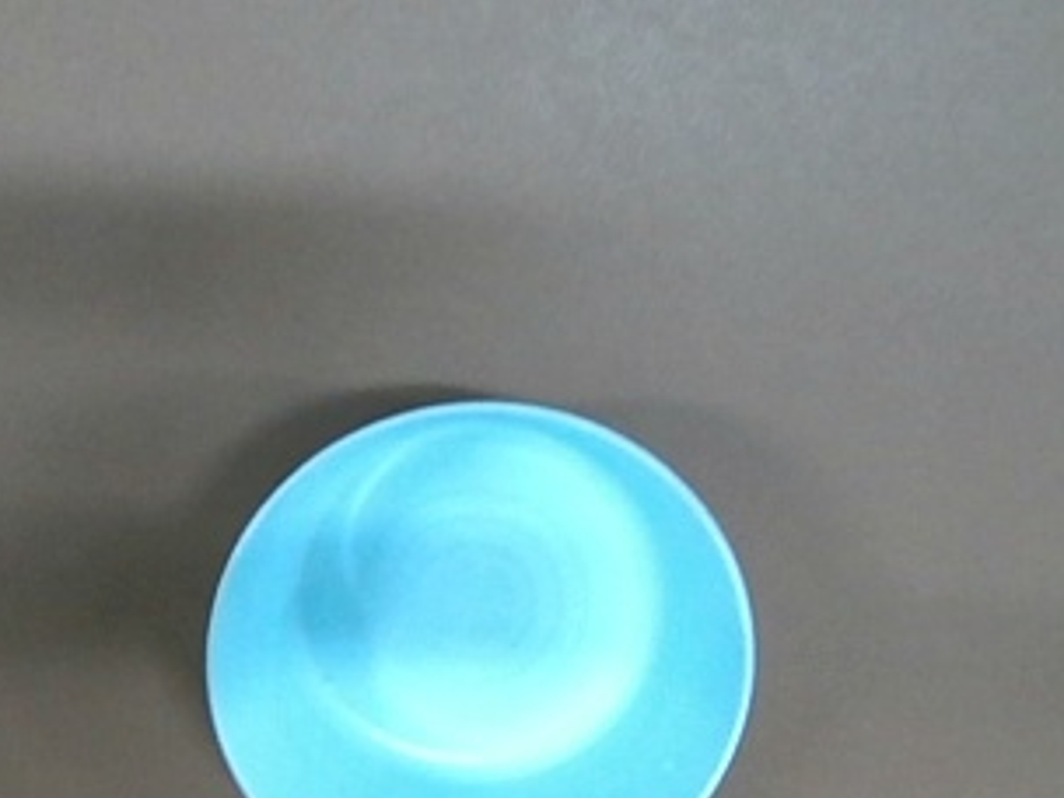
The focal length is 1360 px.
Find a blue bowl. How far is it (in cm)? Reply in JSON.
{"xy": [481, 645], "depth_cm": 34.4}
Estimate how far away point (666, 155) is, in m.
0.32
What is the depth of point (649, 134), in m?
0.32
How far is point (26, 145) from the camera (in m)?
0.32
